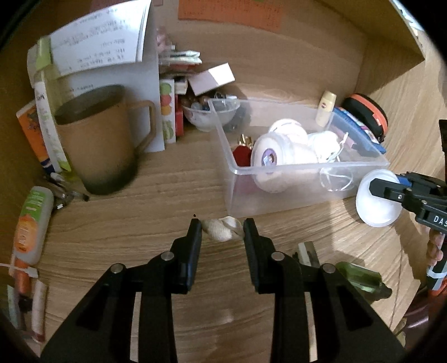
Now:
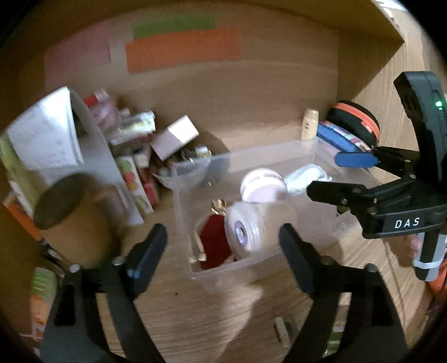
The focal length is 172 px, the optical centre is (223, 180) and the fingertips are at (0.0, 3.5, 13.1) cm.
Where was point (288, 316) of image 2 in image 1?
[309, 244]
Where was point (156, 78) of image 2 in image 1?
[202, 28]
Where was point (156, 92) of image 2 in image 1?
[199, 40]
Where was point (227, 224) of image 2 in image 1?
[255, 154]
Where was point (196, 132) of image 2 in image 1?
[233, 79]
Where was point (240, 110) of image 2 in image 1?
[269, 75]
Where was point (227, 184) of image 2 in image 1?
[249, 132]
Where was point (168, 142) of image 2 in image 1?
[205, 81]
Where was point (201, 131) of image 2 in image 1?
[231, 85]
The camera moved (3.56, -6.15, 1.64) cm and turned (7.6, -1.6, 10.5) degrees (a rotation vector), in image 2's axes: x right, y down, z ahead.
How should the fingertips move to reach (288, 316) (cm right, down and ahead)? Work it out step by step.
In image 1: (309, 244)
Lens distortion: too large to triangulate
Depth ≈ 12.5 cm
Right of the camera ≈ 6.6 cm
Down from the camera ≈ 13.9 cm
From the fingertips = (right, down, depth) − fingertips = (6.6, 13.9, 12.5) − (0.0, 3.5, 13.1) = (6.6, 10.4, -0.6) cm
Between the fingers? no
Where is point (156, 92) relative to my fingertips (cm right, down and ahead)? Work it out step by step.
In image 1: (199, 40)
Lens distortion: too large to triangulate
Depth ≈ 25.5 cm
Right of the camera ≈ -11.7 cm
Down from the camera ≈ -15.3 cm
From the fingertips = (right, down, depth) − fingertips = (-11.7, -15.3, 25.5) − (0.0, 3.5, 13.1) = (-11.7, -18.8, 12.4) cm
Between the fingers? no
